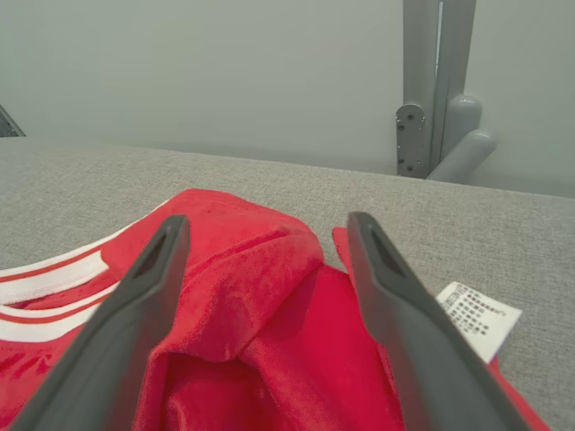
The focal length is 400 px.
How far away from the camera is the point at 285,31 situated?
46.5cm

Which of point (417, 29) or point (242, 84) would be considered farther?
point (242, 84)

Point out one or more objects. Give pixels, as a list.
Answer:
- care label (477,317)

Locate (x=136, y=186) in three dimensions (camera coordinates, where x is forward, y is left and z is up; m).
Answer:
(0.313, 0.123, 0.024)

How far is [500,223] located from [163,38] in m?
0.50

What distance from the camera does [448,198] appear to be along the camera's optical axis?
25.1 centimetres

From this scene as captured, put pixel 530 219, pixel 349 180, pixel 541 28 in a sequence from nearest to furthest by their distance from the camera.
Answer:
1. pixel 530 219
2. pixel 349 180
3. pixel 541 28

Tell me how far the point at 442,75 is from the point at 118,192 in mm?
365

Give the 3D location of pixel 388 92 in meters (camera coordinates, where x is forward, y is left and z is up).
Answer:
(0.485, -0.122, 0.150)

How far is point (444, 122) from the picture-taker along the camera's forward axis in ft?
1.61

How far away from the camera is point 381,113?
1.674 feet

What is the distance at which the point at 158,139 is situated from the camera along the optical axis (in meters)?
0.72

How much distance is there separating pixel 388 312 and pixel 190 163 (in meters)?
0.27

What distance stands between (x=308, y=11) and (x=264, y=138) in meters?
0.22

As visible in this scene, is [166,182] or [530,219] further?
[166,182]

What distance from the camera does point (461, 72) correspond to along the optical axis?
44.0 centimetres

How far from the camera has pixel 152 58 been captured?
56.9cm

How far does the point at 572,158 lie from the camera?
1.490ft
